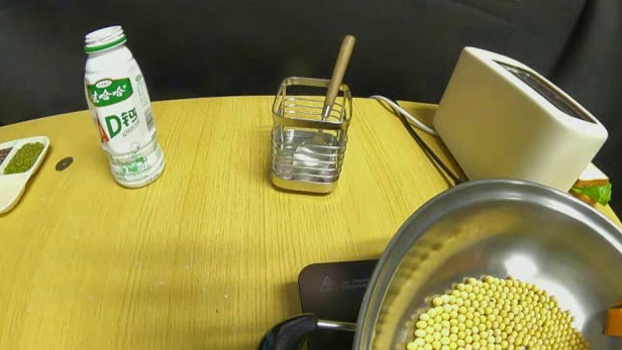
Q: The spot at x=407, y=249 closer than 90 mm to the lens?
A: No
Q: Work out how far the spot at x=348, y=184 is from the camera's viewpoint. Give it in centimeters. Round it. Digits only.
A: 37
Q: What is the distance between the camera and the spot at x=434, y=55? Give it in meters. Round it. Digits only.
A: 0.63
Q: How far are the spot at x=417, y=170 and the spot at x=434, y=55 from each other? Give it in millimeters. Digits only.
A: 394
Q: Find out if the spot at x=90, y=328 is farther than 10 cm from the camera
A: Yes
